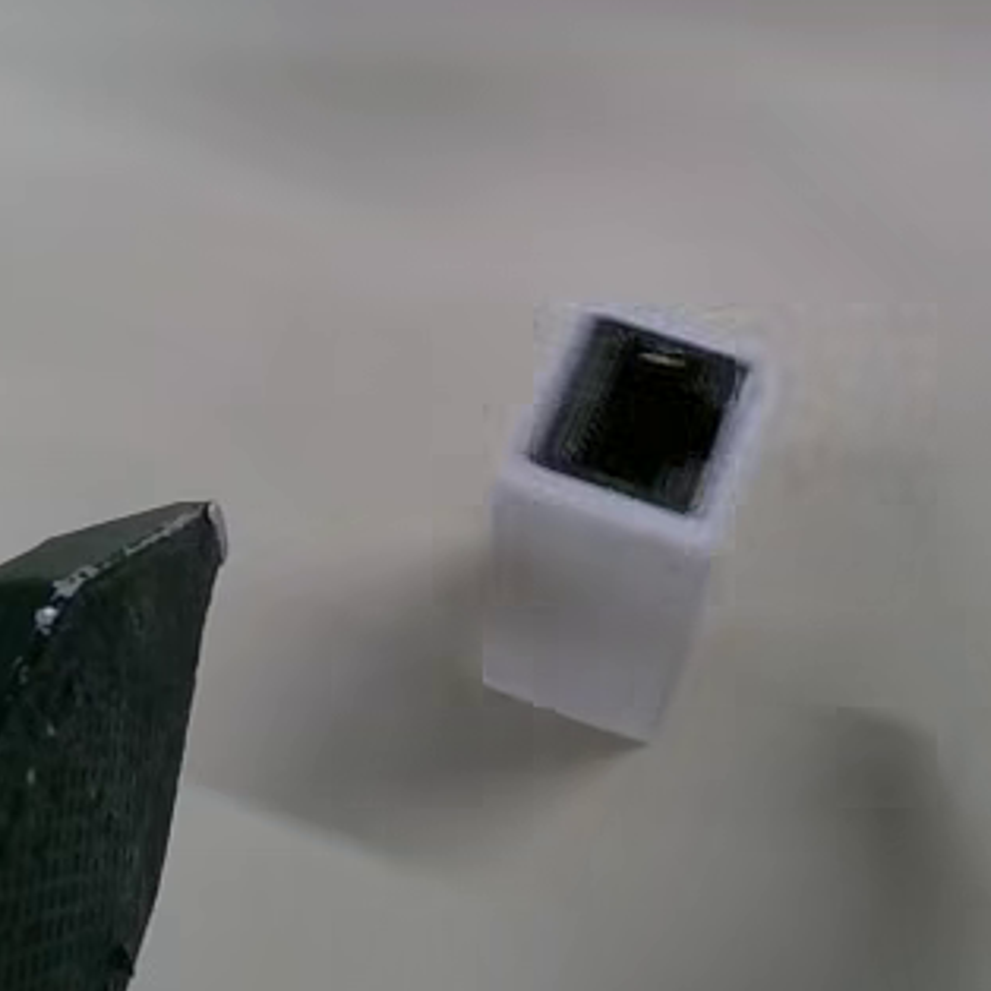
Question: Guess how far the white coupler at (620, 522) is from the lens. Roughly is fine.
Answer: It's about 9 cm away.

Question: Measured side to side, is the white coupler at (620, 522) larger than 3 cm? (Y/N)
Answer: N

